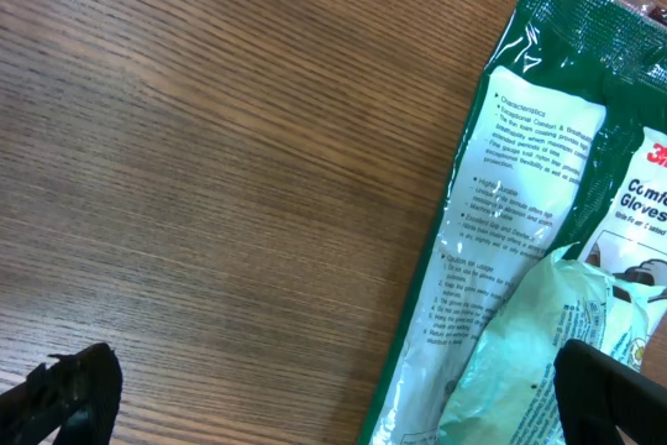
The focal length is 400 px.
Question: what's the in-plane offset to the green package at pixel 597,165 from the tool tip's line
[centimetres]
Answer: Approximately 10.6 cm right and 2.1 cm up.

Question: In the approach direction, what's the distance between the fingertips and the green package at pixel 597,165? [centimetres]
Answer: Estimated 9.0 cm.

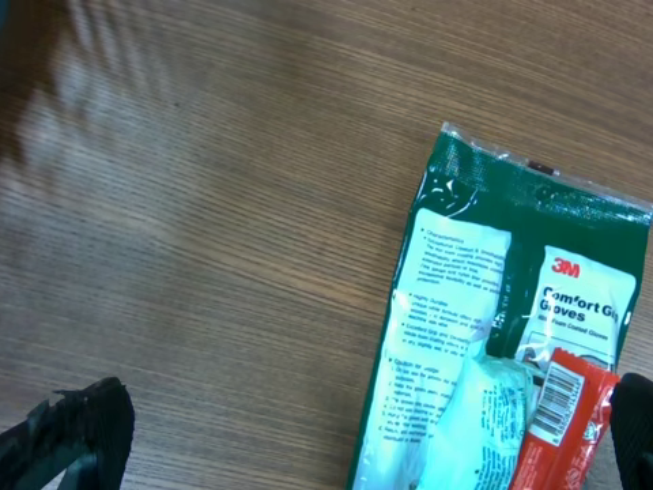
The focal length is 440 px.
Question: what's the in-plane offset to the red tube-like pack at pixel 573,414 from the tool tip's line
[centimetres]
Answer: Approximately 8.3 cm right and 7.5 cm down.

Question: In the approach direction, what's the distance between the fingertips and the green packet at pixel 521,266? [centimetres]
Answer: Estimated 13.2 cm.

